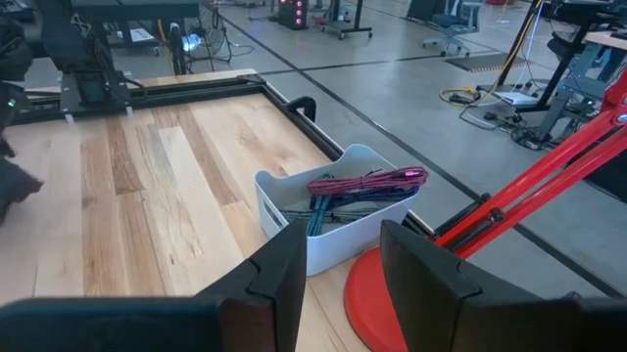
| far object point (350, 289) vs point (591, 49) | Point (591, 49). |
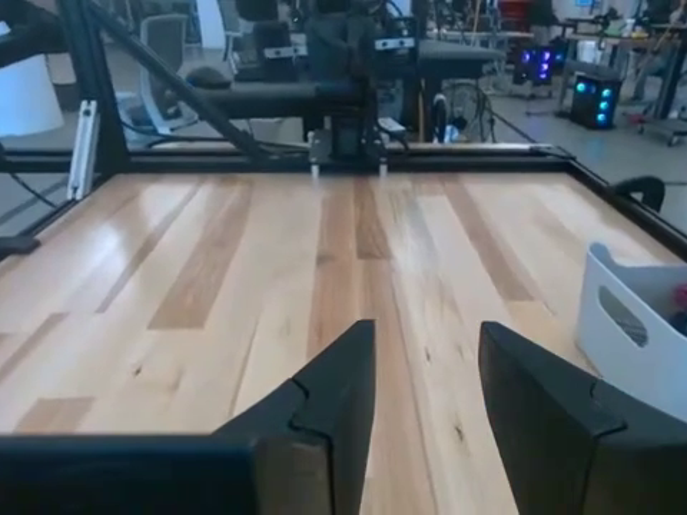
| far object point (435, 492) vs point (342, 388) | Point (435, 492). |
